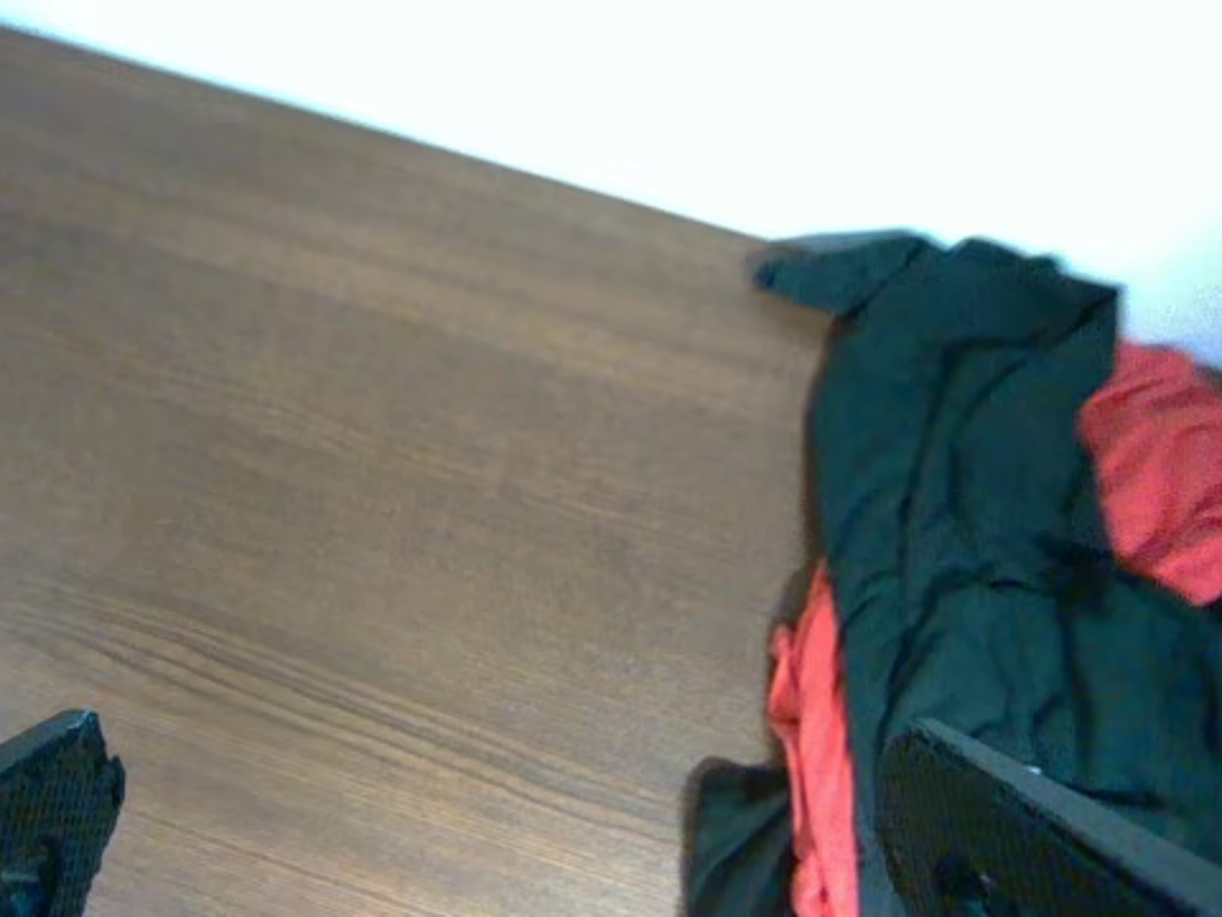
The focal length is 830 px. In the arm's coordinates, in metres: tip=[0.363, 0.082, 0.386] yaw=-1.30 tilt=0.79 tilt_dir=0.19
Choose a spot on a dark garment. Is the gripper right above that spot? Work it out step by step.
Dark garment: pixel (742, 854)
Spot straight below the gripper: (441, 761)
Error right in the picture ≈ 0.165 m
Error up in the picture ≈ -0.048 m
Picture right, in the arm's axes = (cos(yaw), sin(yaw)) = (cos(-1.30), sin(-1.30)) = (0.267, -0.964)
Picture up, in the arm's axes = (-sin(yaw), cos(yaw)) = (0.964, 0.267)
Move = error right × picture right + error up × picture up = 0.165 × (0.267, -0.964) + (-0.048) × (0.964, 0.267) = (-0.002, -0.172) m
Goal = tip + move = (0.363, 0.082) + (-0.002, -0.172) = (0.361, -0.090) m
Distance to move = √((-0.002)² + (-0.172)²) = 0.172 m
Lined up (within 0.02 m)? 0.172 ≥ 0.02, so no
